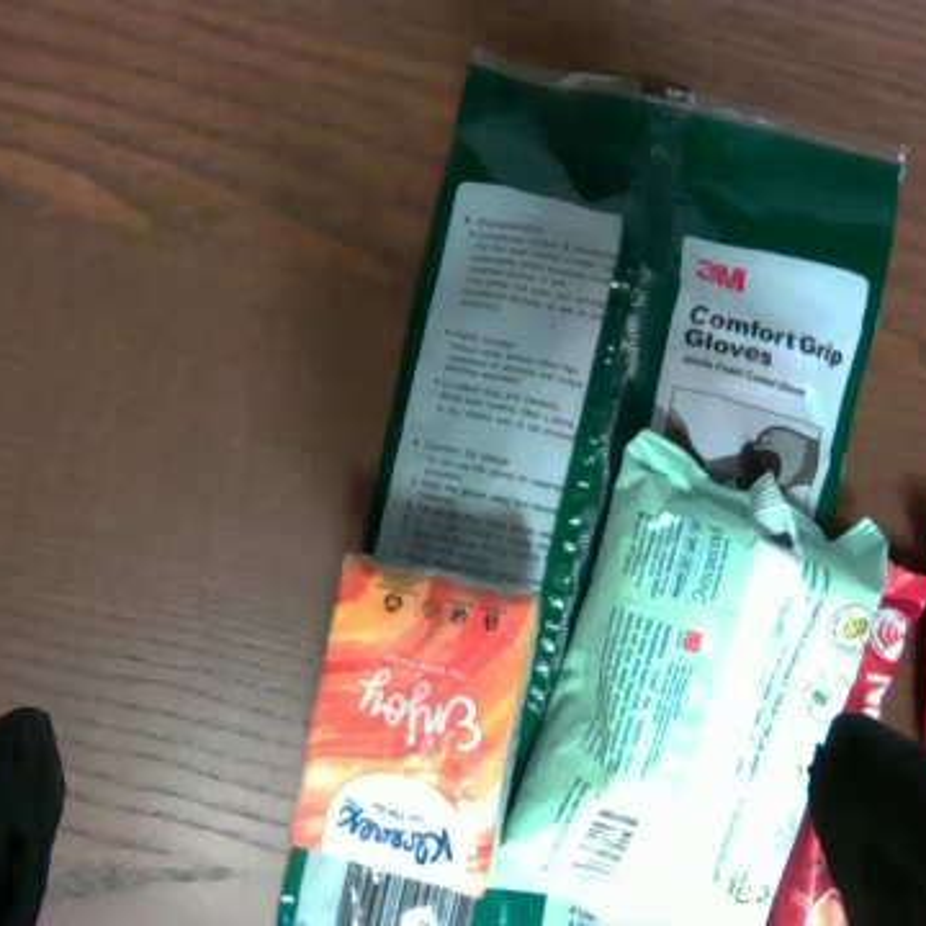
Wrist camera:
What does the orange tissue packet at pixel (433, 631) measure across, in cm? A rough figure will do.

roughly 5 cm

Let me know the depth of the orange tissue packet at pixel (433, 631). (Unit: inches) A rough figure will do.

Close to 8 in.

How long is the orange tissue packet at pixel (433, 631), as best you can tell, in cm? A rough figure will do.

around 7 cm

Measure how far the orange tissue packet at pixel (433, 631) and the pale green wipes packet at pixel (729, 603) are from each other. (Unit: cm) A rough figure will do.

Somewhere around 8 cm.

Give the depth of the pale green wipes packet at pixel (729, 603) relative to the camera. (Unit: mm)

I'd estimate 211 mm.

